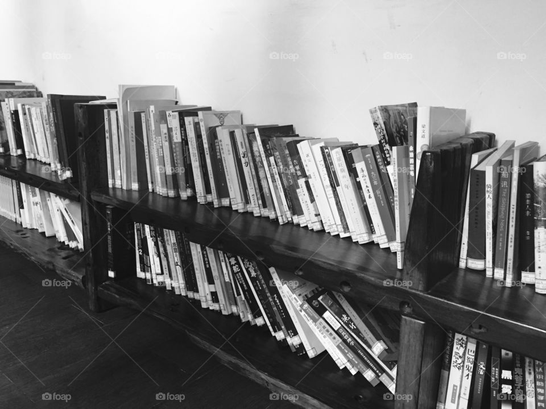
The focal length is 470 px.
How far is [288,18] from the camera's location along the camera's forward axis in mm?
1617

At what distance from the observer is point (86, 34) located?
2451 mm

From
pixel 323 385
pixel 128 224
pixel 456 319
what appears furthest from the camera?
pixel 128 224

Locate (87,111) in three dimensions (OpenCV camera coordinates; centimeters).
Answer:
(-71, -36, 181)

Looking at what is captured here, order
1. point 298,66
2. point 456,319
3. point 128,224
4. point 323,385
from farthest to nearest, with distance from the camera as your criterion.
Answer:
point 128,224, point 298,66, point 323,385, point 456,319

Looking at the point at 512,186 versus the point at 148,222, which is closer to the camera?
the point at 512,186

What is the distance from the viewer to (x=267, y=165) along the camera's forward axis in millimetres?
1452

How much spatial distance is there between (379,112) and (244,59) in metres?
0.79

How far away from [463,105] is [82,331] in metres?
1.63

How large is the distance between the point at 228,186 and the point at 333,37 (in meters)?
0.59

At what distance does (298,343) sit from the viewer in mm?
1459

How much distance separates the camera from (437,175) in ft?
3.16

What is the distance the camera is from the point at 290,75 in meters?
1.65

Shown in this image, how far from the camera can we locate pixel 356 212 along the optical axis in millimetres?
1275

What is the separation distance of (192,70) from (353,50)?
0.78 meters

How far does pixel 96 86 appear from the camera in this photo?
2.46 metres

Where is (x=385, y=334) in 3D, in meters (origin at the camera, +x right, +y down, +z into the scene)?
(0.32, 0.37, 1.32)

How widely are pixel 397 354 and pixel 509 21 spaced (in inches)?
35.9

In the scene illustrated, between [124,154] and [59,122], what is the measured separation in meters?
0.45

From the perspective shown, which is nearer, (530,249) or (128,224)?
(530,249)

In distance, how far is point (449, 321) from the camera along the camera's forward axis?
98cm

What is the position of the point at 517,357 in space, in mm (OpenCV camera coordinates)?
(552, 345, 1062)

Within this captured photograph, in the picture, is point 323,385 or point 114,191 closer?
point 323,385
